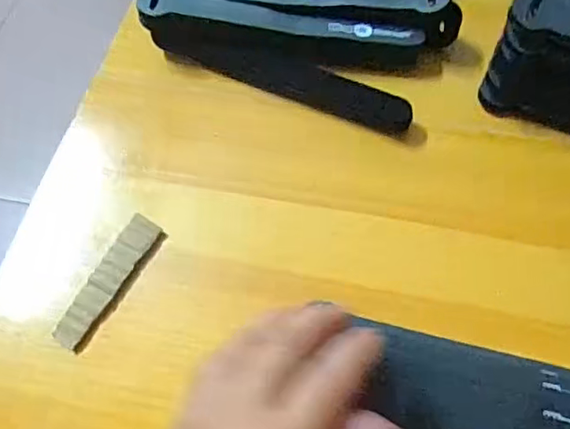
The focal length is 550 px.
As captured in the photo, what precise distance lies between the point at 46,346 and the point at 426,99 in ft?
0.954

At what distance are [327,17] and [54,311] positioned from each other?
0.859 ft

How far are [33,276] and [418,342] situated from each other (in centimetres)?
22.8

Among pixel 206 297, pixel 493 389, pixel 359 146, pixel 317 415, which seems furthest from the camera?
pixel 359 146

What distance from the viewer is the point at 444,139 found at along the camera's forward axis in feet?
1.199

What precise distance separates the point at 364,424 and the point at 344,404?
0.45 inches

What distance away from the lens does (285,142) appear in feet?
1.246

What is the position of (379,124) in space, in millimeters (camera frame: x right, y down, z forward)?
(65, -61, 374)

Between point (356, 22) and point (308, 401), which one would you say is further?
point (356, 22)

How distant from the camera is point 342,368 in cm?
23.1

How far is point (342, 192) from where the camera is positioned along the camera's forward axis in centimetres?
35.7

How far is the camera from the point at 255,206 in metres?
0.358

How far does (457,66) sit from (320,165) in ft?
0.424

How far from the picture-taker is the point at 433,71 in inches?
15.38

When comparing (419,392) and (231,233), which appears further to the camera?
(231,233)

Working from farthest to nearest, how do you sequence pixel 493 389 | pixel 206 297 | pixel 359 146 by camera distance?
pixel 359 146 > pixel 206 297 > pixel 493 389

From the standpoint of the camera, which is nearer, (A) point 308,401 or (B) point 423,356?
(A) point 308,401

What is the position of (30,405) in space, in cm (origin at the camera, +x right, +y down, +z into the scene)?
(-14.1, 10.6, 30.6)

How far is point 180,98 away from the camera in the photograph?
15.81 inches

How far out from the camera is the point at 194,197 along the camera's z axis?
36.0cm

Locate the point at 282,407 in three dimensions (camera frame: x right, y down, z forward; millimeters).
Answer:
(-1, 75, 214)

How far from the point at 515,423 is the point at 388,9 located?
0.885 ft

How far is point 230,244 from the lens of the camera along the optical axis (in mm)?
345
